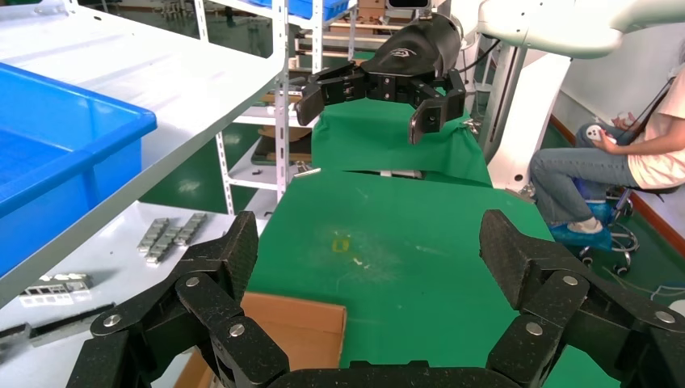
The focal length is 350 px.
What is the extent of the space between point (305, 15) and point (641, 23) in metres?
1.100

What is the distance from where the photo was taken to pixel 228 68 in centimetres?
64.2

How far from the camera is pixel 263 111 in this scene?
1655mm

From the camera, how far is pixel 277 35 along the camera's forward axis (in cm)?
70.4

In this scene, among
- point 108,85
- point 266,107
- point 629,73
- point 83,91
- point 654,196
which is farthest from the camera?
point 629,73

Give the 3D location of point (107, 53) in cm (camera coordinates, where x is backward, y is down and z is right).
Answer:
(-61.8, -25.7, -41.8)

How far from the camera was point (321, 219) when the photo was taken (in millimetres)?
773

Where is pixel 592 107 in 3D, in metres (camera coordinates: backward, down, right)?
(-3.291, -0.855, 2.355)

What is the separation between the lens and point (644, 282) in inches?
76.76

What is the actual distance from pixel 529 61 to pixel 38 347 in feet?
6.793

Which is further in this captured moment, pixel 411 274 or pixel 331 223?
pixel 331 223

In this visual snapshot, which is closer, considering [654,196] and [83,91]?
[83,91]

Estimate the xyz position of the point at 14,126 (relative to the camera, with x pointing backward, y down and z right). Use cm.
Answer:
(-37.6, -7.8, -35.5)

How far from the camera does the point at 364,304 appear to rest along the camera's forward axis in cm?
58.7

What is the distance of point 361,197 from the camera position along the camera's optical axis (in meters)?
0.856

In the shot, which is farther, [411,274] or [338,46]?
[338,46]

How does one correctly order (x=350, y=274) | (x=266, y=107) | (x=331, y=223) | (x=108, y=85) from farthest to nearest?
(x=266, y=107)
(x=331, y=223)
(x=350, y=274)
(x=108, y=85)

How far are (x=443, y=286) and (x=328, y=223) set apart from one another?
0.272m

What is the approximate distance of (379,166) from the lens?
1.490 meters

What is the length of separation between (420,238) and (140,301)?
2.226 ft

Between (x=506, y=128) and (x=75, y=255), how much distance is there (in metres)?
1.930

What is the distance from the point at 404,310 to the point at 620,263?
208.5 centimetres

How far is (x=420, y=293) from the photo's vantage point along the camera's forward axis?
613 millimetres
